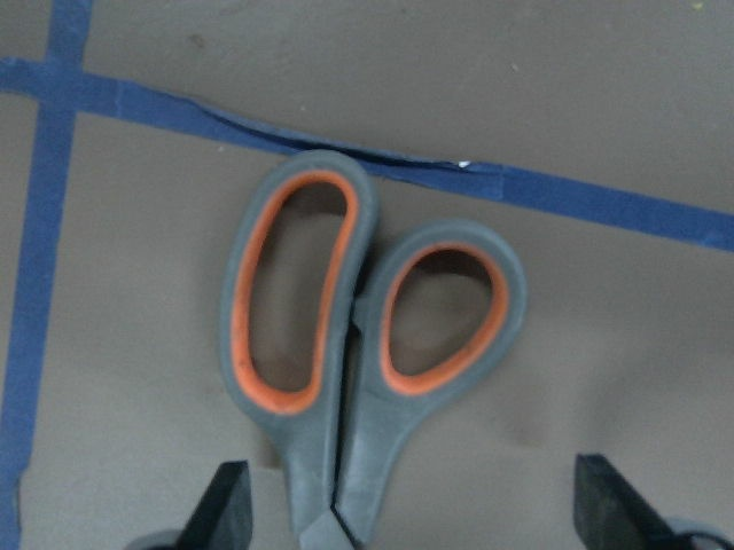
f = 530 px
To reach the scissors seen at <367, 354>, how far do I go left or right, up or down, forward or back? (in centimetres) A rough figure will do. left by 1 centimetre, then up by 4 centimetres, then back by 2 centimetres
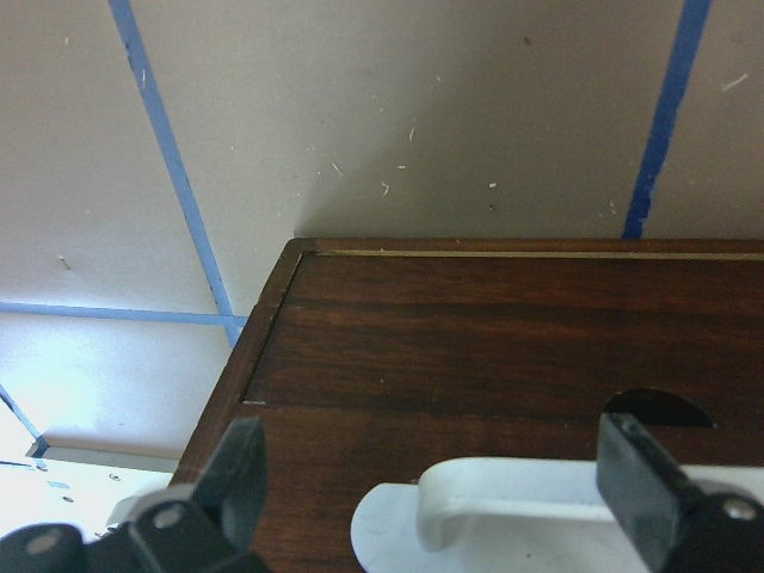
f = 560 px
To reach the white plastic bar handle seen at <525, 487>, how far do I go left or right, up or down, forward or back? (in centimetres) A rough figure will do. right by 3 centimetres, then down by 2 centimetres, then forward by 0 centimetres
